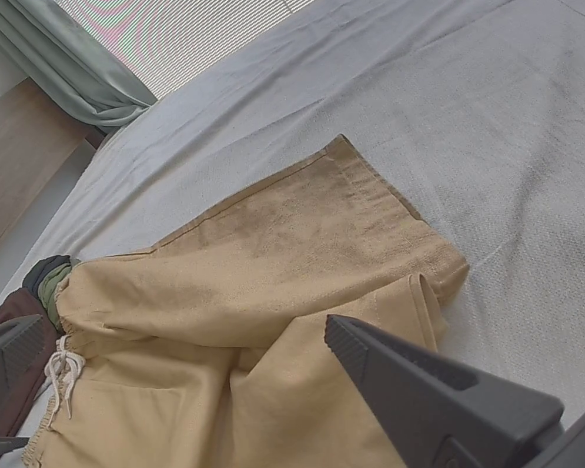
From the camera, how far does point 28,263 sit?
0.67 m

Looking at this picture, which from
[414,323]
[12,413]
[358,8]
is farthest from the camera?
[358,8]

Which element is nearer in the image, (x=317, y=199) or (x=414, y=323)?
(x=414, y=323)

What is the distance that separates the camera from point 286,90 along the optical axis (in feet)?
1.67

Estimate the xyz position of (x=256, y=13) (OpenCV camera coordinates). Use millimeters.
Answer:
(-85, -822, 969)

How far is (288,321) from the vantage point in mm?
193

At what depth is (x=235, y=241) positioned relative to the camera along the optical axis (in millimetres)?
340

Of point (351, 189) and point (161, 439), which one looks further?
point (351, 189)

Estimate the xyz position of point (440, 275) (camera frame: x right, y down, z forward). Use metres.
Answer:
(0.083, 0.025, 0.176)

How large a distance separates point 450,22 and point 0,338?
1.786 feet

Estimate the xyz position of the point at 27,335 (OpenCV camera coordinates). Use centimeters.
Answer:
(-7.3, 3.5, 6.7)

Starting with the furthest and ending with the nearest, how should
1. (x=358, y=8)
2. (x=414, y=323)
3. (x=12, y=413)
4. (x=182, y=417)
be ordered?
1. (x=358, y=8)
2. (x=12, y=413)
3. (x=182, y=417)
4. (x=414, y=323)

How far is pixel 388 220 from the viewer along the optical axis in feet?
0.83

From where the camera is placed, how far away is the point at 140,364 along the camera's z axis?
0.874ft

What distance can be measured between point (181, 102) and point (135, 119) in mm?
398

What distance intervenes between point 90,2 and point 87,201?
2.878 ft

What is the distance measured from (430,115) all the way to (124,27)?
1229mm

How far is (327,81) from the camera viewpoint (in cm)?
45.2

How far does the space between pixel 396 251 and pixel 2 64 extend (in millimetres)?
1543

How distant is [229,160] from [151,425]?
36.7 centimetres

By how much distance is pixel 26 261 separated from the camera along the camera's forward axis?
68.5 cm

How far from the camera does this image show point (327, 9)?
67.9 cm

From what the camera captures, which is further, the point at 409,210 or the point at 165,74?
the point at 165,74
